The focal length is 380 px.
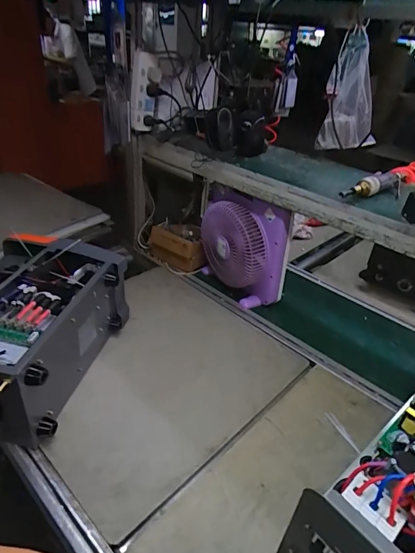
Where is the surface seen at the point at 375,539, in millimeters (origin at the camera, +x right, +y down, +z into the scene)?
(149, 233, 335)

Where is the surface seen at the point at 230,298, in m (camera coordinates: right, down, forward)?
(0.070, 0.068, 1.168)

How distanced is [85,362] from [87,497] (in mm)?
278

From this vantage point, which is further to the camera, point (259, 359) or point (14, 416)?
point (259, 359)

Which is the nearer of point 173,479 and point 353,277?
point 173,479

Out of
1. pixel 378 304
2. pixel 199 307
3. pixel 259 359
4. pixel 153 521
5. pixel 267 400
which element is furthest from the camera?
pixel 378 304

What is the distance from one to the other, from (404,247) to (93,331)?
2.278ft

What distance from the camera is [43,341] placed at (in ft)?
2.27

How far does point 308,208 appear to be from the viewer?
88.6 centimetres

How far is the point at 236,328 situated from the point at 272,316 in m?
0.12

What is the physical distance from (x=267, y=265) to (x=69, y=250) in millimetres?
526

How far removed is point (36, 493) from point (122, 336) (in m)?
0.39

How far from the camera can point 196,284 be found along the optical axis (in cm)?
122.8

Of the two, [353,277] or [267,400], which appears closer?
[267,400]

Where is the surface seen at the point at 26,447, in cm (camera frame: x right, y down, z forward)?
(-34.2, 32.3, 71.4)

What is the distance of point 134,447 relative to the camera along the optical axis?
0.73 meters

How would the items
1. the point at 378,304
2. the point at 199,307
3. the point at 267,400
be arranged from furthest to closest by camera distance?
the point at 378,304 > the point at 199,307 > the point at 267,400

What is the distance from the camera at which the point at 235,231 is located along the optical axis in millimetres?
1131

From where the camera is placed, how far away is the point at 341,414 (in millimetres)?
843

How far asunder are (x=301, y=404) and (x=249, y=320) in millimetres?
311

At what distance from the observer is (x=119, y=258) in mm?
924

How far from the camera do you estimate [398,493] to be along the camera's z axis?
13.91 inches

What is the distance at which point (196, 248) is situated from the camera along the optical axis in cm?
127.4
